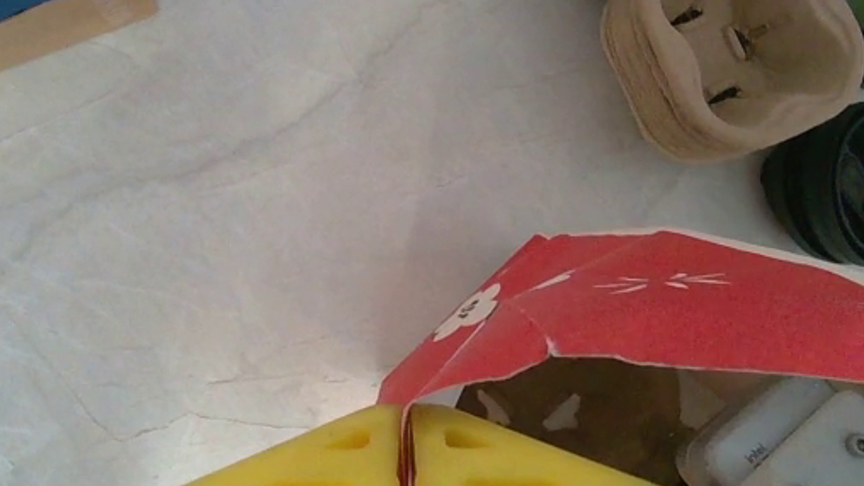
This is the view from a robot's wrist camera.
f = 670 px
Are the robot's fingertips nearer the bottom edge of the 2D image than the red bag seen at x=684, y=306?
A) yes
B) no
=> A
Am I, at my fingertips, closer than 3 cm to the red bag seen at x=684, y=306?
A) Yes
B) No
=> B
